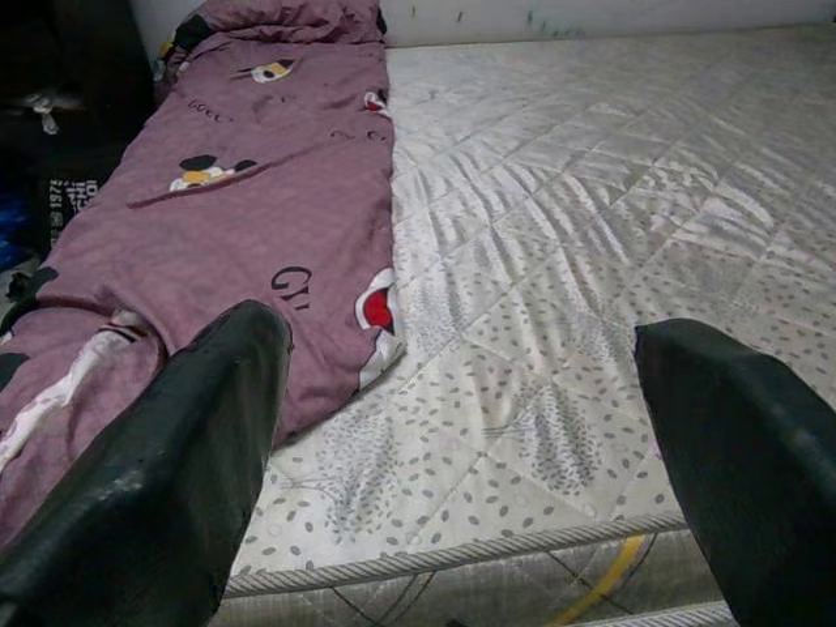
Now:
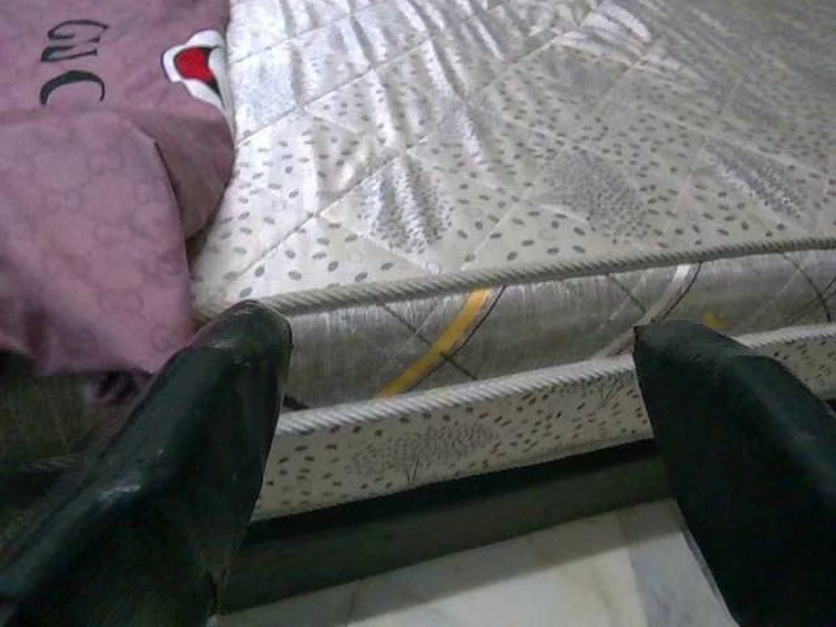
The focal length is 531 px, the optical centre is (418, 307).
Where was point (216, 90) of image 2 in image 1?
[393, 331]
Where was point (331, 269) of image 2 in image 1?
[502, 514]
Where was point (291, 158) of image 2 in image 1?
[458, 392]
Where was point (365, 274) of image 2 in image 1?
[531, 519]
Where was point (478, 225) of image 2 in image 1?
[625, 462]
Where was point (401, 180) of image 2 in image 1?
[552, 413]
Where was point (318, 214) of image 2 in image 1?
[486, 454]
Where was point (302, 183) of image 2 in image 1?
[470, 419]
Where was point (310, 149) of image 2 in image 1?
[472, 381]
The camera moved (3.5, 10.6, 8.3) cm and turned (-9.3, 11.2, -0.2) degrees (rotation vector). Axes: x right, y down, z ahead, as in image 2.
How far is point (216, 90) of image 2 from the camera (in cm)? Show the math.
In image 1: (393, 331)
Lens distortion: small
With the camera's turn undone = (393, 331) rotated by (9.3, -11.2, 0.2) degrees = (286, 243)
Shift in y = 243 − 90 = 153 px
Pixels from centre = 243 − 307 = -64 px
Depth = (focal length × move down − pixels from centre × move ahead) / shift = (531 × 10.6 − (-64) × 8.3) / 153 = (5628.6 − (-531.2)) / 153 = 6159.8 / 153 = 40.3 cm
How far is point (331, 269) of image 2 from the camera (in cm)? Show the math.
In image 1: (502, 514)
Lens distortion: small
With the camera's turn undone = (502, 514) rotated by (9.3, -11.2, 0.2) degrees = (395, 418)
Shift in y = 418 − 269 = 149 px
Pixels from centre = 418 − 307 = 111 px
Depth = (focal length × move down − pixels from centre × move ahead) / shift = (531 × 10.6 − 111 × 8.3) / 149 = (5628.6 − 921.3) / 149 = 4707.3 / 149 = 31.6 cm
